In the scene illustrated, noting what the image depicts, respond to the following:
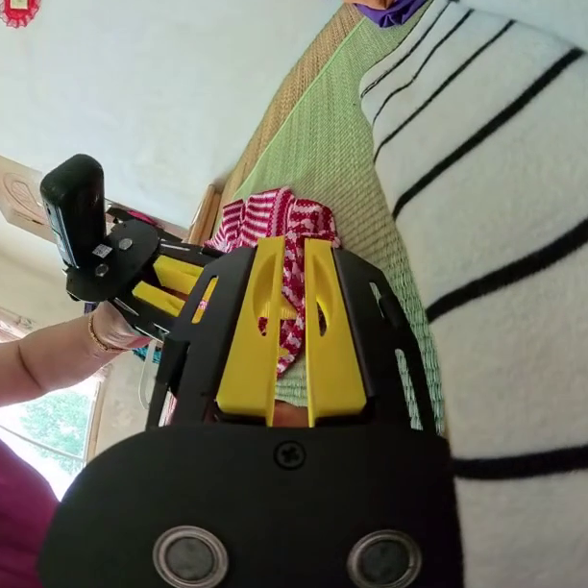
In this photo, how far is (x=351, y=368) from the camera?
73 millimetres

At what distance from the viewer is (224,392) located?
0.220 ft

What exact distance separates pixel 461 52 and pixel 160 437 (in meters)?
0.12

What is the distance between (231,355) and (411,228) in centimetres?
5.9

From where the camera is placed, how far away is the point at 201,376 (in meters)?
0.07

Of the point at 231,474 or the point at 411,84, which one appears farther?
the point at 411,84

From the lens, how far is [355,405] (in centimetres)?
6.6

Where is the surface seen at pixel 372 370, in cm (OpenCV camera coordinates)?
(2.1, 2.1, 7.2)

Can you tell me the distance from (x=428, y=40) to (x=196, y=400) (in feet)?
0.46

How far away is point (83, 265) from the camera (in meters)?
0.17

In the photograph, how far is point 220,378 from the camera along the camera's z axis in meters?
0.07

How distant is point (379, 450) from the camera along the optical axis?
5.1 cm

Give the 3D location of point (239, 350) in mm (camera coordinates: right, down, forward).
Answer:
(-15, 16, 75)

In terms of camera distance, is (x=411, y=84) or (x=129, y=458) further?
(x=411, y=84)

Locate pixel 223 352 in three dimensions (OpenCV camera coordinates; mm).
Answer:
(-20, 17, 75)

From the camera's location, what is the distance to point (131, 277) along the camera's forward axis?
0.561 feet

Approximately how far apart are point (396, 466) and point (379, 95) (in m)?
0.12

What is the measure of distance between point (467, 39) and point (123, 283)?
0.22m

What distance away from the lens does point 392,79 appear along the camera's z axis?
0.08m

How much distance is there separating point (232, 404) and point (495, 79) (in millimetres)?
100
